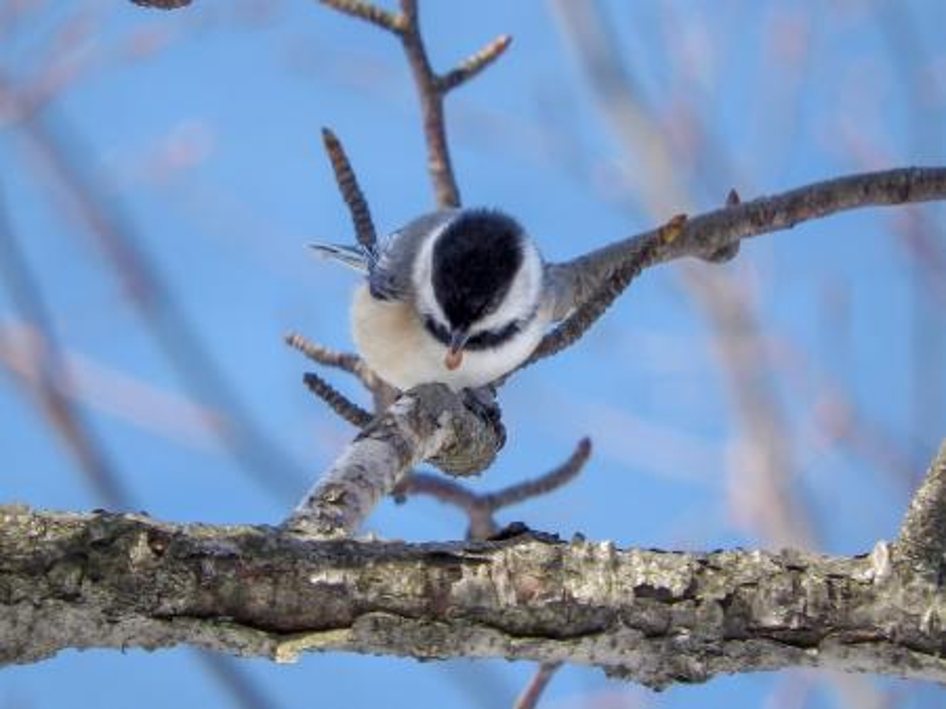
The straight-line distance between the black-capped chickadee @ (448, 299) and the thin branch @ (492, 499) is 6.9 cm.
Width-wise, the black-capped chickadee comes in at 5.9 cm.
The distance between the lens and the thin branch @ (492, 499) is 64.5 cm.
